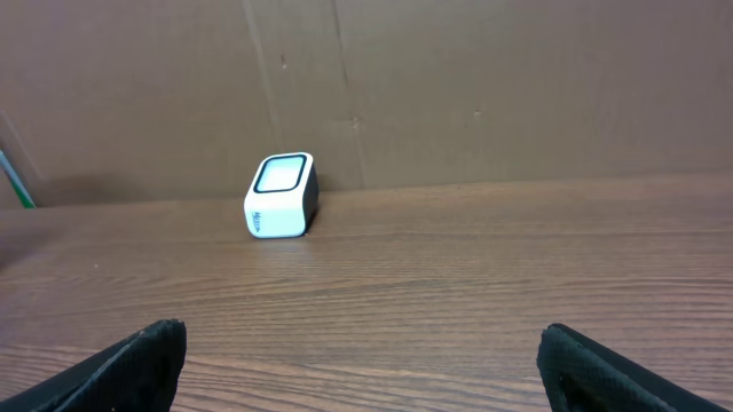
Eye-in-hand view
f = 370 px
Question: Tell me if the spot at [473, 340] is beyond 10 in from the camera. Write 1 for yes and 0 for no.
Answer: 1

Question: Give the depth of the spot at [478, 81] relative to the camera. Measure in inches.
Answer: 21.2 in

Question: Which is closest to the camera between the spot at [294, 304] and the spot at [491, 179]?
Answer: the spot at [294, 304]

